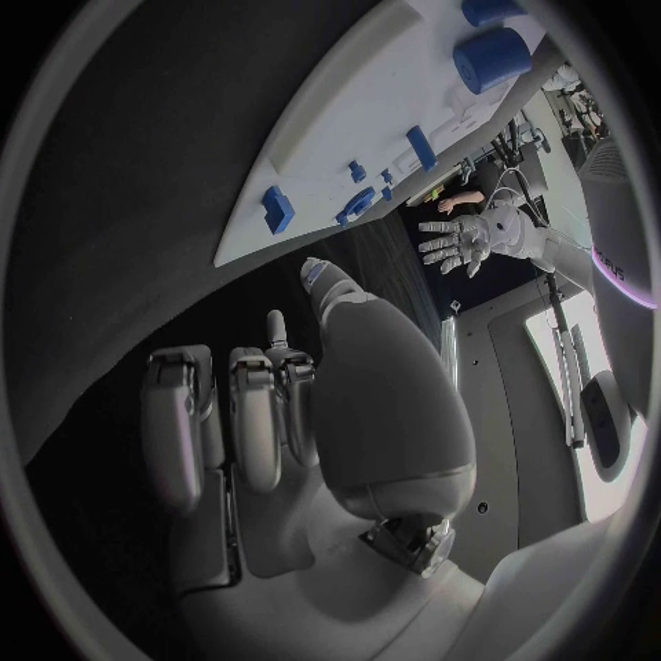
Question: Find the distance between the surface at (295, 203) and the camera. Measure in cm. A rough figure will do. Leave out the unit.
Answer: 17

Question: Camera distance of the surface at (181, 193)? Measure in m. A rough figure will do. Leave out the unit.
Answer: 0.07

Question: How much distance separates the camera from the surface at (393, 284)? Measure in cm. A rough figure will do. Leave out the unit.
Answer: 162

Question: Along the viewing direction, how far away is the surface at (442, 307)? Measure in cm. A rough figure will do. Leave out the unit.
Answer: 290

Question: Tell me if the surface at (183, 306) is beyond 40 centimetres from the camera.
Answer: no

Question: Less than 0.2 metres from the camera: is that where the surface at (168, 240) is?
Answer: yes

